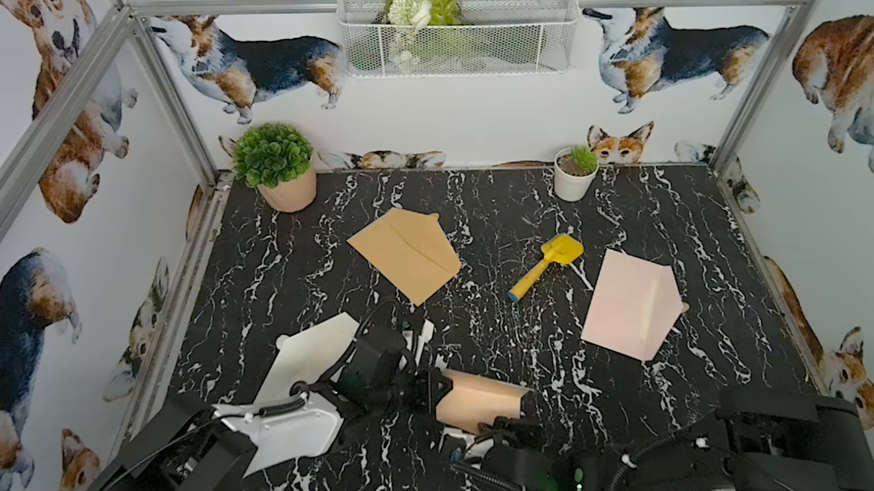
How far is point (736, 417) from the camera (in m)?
0.492
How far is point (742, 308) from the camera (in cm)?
101.1
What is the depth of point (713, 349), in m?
0.960
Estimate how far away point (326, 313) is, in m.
1.007
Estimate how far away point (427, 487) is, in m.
0.813
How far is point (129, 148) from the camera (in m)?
0.942
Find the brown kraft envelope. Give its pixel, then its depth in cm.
(413, 249), 109.1 cm
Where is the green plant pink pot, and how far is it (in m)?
(275, 161), 1.038 m
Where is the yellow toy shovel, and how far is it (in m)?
(563, 249), 1.089 m
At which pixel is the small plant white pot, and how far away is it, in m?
(575, 164), 1.125 m
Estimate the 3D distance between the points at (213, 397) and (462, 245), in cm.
53.2
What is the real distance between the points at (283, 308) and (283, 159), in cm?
28.7
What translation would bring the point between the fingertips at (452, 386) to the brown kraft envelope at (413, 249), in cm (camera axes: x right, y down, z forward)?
-7.7, -21.2, 21.4
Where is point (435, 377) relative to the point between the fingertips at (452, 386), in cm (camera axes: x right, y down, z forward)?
-2.7, -4.2, -9.0
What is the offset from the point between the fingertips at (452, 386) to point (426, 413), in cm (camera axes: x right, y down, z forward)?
-4.0, 0.6, -10.3
